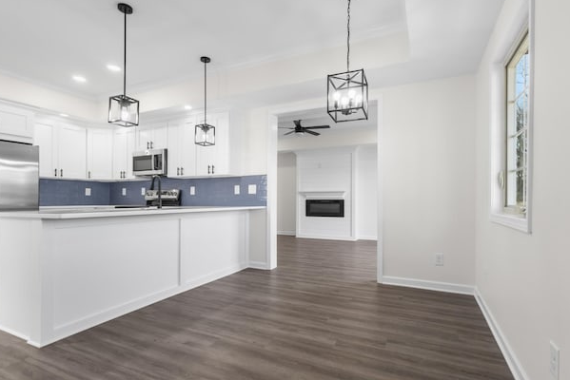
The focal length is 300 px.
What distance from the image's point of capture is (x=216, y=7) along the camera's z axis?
8.87ft

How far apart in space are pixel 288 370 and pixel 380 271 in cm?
207

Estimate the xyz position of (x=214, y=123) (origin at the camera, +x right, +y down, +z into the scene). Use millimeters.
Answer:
(-1020, -974, 4416)

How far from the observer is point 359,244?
663 cm

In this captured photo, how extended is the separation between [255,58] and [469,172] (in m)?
2.76

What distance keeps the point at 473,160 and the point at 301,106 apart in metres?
2.14

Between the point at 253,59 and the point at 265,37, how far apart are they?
0.52 meters

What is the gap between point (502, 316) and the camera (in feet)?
6.62

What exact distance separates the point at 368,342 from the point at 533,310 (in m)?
1.00

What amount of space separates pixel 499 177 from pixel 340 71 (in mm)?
1853

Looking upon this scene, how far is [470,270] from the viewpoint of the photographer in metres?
3.13

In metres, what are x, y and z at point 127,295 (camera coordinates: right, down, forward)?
(-1.35, 0.91, 2.64)

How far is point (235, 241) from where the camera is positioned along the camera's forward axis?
417 centimetres

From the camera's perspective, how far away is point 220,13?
2.80m

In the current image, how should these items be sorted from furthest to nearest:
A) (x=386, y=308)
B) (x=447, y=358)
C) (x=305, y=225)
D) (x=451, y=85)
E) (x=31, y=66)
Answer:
(x=305, y=225) → (x=31, y=66) → (x=451, y=85) → (x=386, y=308) → (x=447, y=358)

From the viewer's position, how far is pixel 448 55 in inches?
109

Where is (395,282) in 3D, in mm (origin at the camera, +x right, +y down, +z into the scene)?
(1266, 1063, 3446)

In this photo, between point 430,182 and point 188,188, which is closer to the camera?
point 430,182

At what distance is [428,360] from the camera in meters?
1.84

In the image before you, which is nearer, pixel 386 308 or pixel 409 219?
pixel 386 308

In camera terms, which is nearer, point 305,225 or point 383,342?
point 383,342

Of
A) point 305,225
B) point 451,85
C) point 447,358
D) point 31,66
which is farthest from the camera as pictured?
point 305,225

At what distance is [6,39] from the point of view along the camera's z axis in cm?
325
